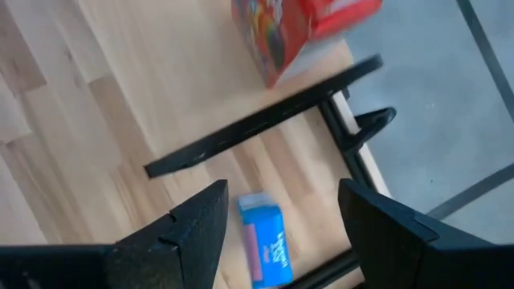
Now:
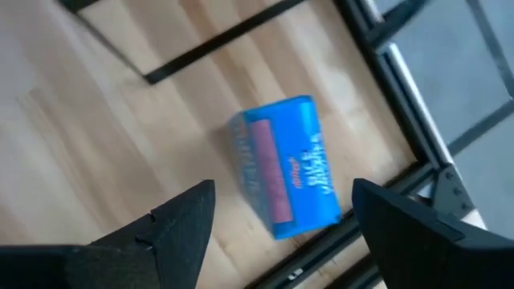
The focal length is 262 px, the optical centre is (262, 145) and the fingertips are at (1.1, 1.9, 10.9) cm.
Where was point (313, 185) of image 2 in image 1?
[275, 262]
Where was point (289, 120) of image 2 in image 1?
[266, 224]
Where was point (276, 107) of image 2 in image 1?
[260, 215]
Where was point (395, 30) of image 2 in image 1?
[367, 138]
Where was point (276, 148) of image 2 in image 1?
[257, 241]
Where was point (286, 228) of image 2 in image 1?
[259, 284]
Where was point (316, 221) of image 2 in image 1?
[276, 282]
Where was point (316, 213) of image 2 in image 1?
[276, 277]
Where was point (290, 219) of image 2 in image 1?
[261, 279]
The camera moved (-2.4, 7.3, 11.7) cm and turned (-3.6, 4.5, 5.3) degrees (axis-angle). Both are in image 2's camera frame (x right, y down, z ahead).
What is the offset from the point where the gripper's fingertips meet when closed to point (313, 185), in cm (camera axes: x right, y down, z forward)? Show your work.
Same point in image 1: (275, 262)
Lens distortion: small
Corrected for the turn = (275, 262) rotated by (3.6, -4.5, -5.3) degrees = (264, 242)
Parallax in y = 242 - 185 = 57 px
Pixels from centre = 242 - 145 = 97 px
Depth = (focal length · move down - pixels from centre · move ahead) / parallax = (262 · 7.3 - 97 · 11.7) / 57 = (1912.6 - 1134.9) / 57 = 777.7 / 57 = 13.6 cm
Right of the camera = (x - centre x) · depth / focal length = (313 - 262) · 13.6 / 262 = 2.6 cm
Down from the camera = (y - centre y) · depth / focal length = (185 - 145) · 13.6 / 262 = 2.1 cm
From the fingertips = (right, down, depth) - fingertips = (2.6, 2.1, 13.6) - (1.1, 1.9, 10.9) = (1.5, 0.2, 2.7) cm
Between the fingers? no
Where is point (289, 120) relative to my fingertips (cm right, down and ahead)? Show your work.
Same point in image 1: (266, 224)
Lens distortion: small
Corrected for the turn = (266, 224) rotated by (3.6, -4.5, -5.3) degrees = (252, 207)
Parallax in y = 207 - 120 = 87 px
Pixels from centre = 207 - 145 = 62 px
Depth = (focal length · move down - pixels from centre · move ahead) / parallax = (262 · 7.3 - 62 · 11.7) / 87 = (1912.6 - 725.4) / 87 = 1187.2 / 87 = 13.6 cm
Right of the camera = (x - centre x) · depth / focal length = (289 - 262) · 13.6 / 262 = 1.4 cm
Down from the camera = (y - centre y) · depth / focal length = (120 - 145) · 13.6 / 262 = -1.3 cm
From the fingertips = (right, down, depth) - fingertips = (1.4, -1.3, 13.6) - (1.1, 1.9, 10.9) = (0.3, -3.2, 2.7) cm
Between the fingers? no
